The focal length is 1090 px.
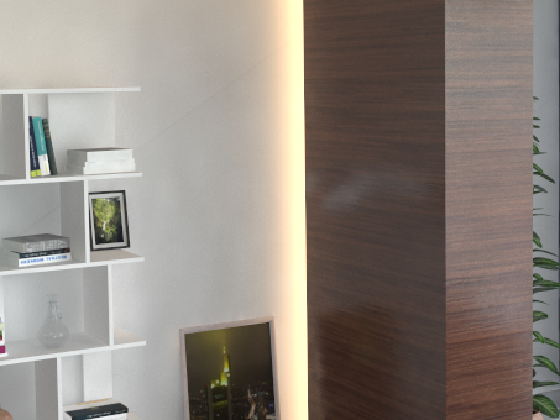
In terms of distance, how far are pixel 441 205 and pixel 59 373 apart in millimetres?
1685

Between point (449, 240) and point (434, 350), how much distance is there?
458 mm

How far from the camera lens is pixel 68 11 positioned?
183 inches

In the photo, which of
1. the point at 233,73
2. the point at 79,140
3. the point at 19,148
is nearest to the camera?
the point at 19,148

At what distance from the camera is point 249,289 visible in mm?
5234

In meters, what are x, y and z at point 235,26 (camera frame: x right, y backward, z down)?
(-0.21, -5.06, -0.86)

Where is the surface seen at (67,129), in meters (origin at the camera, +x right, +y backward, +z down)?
(-0.92, -4.66, -0.35)

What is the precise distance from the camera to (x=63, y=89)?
4.35 metres

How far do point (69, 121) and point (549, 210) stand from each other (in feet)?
9.02

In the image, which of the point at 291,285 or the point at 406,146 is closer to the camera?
the point at 406,146

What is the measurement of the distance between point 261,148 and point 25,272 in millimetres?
1368

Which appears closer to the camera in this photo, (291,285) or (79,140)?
(79,140)

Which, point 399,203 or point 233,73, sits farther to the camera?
point 233,73

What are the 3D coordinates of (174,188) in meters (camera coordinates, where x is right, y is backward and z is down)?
(-0.48, -4.98, -0.10)

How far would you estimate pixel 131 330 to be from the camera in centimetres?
495

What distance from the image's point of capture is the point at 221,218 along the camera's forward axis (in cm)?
512

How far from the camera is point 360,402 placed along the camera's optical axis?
4926 mm

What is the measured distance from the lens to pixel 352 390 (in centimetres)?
497

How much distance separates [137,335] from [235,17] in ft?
5.02

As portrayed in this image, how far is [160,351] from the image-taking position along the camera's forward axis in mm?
5031

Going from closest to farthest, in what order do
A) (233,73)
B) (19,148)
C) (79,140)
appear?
(19,148), (79,140), (233,73)

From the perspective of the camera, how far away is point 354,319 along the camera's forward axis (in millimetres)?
4918

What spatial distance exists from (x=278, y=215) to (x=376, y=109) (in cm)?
88
